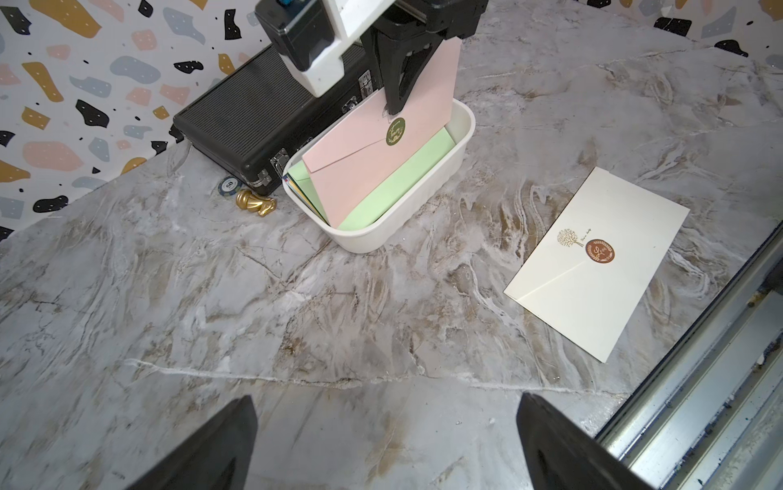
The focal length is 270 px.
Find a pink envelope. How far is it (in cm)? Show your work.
Location: (371, 143)
Edges: (317, 193), (458, 60)
Apparent span = √((458 - 317)² + (193 - 60)²) = 194 px
Real span ≈ 21.2 cm
Distance from the camera = focal length × real span / apparent span = 270 × 21.2 / 194 = 29.5 cm
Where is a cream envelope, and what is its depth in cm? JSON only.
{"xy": [580, 283], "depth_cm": 30.3}
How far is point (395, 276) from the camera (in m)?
0.336
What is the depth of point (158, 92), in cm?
47.6
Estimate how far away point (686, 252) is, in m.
0.306
